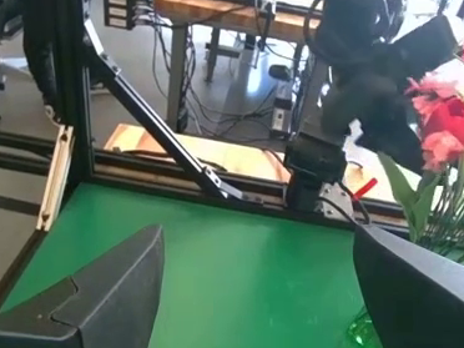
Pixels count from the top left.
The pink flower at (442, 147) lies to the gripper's right.
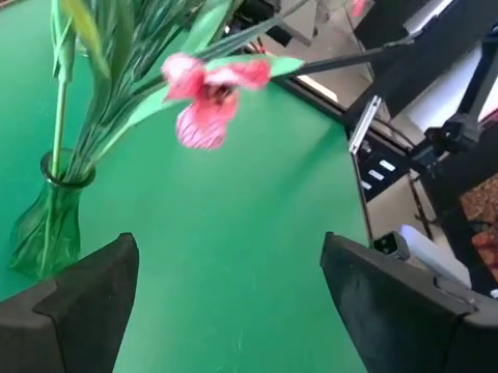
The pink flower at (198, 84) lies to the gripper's left.
